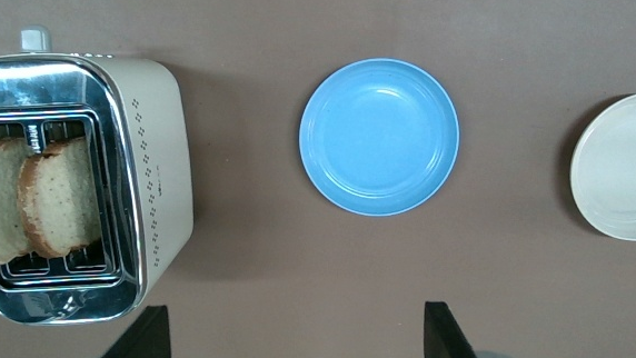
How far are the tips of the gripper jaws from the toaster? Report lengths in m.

0.322 m.

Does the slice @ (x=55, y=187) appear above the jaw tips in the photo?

Yes.

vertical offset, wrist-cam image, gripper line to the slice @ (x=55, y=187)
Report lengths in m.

0.014 m up.

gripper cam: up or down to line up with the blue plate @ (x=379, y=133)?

Up.

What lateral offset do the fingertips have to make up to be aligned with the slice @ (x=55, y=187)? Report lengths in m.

0.218 m to the left.

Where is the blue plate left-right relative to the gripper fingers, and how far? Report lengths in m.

0.077 m to the right.

